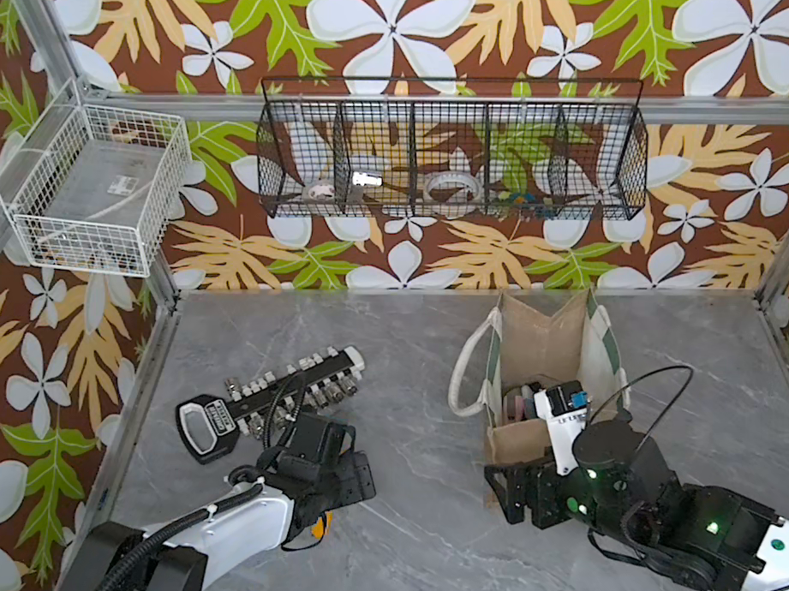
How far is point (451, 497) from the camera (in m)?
0.955
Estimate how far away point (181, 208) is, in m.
1.112
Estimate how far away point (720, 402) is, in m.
1.073
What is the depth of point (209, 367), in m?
1.111
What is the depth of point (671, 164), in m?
1.039
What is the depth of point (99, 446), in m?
1.033
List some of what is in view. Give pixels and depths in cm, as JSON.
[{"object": "black wire basket", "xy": [367, 147], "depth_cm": 99.7}]
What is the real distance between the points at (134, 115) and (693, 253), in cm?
98.0
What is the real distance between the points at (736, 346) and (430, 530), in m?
0.663
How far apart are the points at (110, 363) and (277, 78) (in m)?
0.549
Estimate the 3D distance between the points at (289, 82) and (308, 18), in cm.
10.0
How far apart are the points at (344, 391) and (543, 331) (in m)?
0.360
